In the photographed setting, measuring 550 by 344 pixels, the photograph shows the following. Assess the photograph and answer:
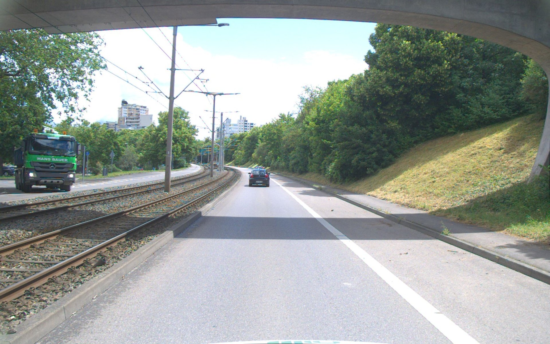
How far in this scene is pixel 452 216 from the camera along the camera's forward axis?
14.4m

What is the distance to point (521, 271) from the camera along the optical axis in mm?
7415

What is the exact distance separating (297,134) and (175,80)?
4384 centimetres

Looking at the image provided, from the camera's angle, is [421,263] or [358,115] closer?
[421,263]

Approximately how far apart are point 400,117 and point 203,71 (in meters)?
13.7

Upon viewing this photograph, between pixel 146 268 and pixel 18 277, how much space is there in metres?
1.90

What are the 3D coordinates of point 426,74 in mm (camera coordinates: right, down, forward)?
(9558, -5851, 29957)

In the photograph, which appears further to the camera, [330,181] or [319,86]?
[319,86]

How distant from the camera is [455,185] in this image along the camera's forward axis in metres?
20.2

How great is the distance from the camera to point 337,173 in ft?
122

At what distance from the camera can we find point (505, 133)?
963 inches

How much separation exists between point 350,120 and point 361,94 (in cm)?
274

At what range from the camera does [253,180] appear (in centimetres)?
3785

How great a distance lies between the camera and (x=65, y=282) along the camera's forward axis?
667 cm

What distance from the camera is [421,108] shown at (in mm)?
30935

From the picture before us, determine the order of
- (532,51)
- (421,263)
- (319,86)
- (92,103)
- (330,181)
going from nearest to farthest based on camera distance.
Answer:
(421,263) → (532,51) → (92,103) → (330,181) → (319,86)

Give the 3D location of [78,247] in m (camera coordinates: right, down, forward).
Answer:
(-4.20, 1.55, 9.63)

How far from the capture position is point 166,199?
2205cm

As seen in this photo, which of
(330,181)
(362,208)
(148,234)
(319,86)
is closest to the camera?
(148,234)

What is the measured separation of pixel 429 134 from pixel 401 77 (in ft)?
13.6

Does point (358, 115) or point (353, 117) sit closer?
point (358, 115)

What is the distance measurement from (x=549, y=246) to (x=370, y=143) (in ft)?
77.2

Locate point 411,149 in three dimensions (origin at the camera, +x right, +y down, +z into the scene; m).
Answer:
(9.05, -1.29, 31.69)
